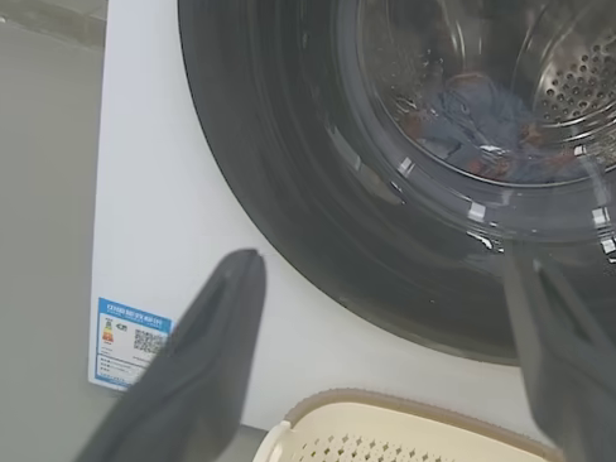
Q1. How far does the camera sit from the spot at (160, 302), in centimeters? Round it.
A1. Roughly 57 centimeters

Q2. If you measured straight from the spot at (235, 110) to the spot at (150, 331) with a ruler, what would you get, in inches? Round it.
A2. Roughly 10 inches

